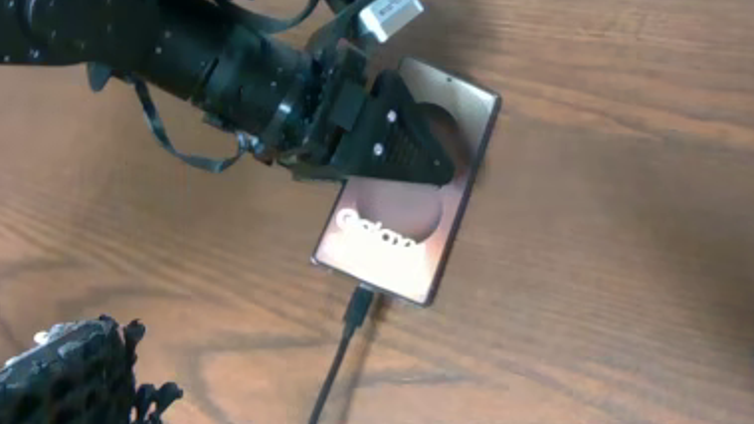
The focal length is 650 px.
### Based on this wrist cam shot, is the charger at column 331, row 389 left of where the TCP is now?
yes

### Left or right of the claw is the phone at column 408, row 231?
left

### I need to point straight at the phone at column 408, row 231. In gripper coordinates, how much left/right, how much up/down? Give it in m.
left by 0.022, down by 0.157

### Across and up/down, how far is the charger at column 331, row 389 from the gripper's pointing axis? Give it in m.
left by 0.067, down by 0.227

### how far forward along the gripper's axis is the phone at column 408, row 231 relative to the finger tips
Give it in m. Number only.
0.282

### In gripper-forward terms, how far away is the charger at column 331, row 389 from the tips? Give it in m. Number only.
0.218

